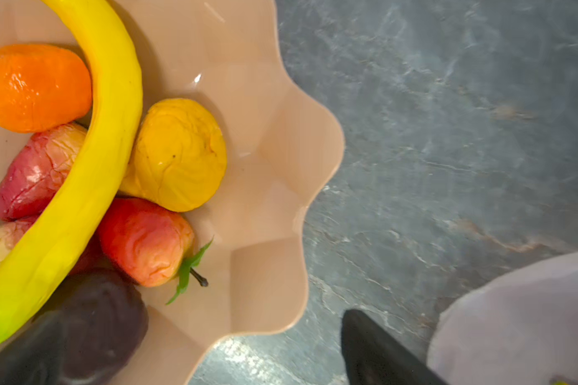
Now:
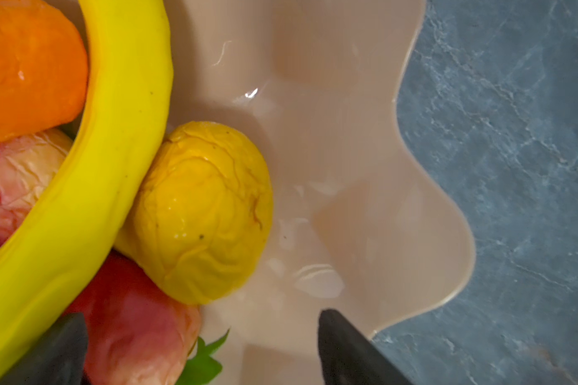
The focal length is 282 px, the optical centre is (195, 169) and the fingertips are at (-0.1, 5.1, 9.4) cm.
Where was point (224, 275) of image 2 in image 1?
[195, 180]
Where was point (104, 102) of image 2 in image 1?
[103, 92]
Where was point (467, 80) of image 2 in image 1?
[351, 39]
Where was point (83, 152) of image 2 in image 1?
[97, 122]
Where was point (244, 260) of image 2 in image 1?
[206, 170]
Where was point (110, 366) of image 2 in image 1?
[135, 255]
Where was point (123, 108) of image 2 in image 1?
[115, 93]
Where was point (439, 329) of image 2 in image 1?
[383, 223]
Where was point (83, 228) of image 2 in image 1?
[105, 162]
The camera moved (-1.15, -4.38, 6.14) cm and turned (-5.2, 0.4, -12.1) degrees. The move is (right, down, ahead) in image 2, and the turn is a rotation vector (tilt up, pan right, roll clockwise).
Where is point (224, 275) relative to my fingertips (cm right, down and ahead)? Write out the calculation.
Match in image 1: (195, 180)
Lens distortion: small
With the camera's turn undone = (195, 180) rotated by (5.2, -0.4, 12.1) degrees = (193, 154)
Shift in y = 154 - 275 = -121 px
Pixels from centre = 154 - 169 = -15 px
Depth = (focal length · move down - pixels from centre · move ahead) / shift = (282 · (-4.38) - (-15) · 6.14) / (-121) = (-1235.16 - (-92.1)) / (-121) = -1143.06 / (-121) = 9.4 cm
Right of the camera ≈ 1.0 cm
Down from the camera ≈ 3.4 cm
Offset = (right, down, depth) - fingertips = (1.0, 3.4, 9.4) - (-0.1, 5.1, 9.4) = (1.1, -1.7, 0.0) cm
Is that point where the fingertips would close? maybe
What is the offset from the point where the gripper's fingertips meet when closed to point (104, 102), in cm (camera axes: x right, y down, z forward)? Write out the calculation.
Match in image 1: (103, 92)
Lens distortion: small, but non-square pixels can throw off triangulation
Depth by eye ≈ 8.9 cm
Right of the camera = (x - centre x) · depth / focal length = (104 - 195) · 8.9 / 282 = -2.9 cm
Down from the camera = (y - centre y) · depth / focal length = (102 - 169) · 8.9 / 282 = -2.1 cm
Offset = (right, down, depth) - fingertips = (-2.9, -2.1, 8.9) - (-0.1, 5.1, 9.4) = (-2.8, -7.2, -0.5) cm
Is that point where the fingertips would close? no
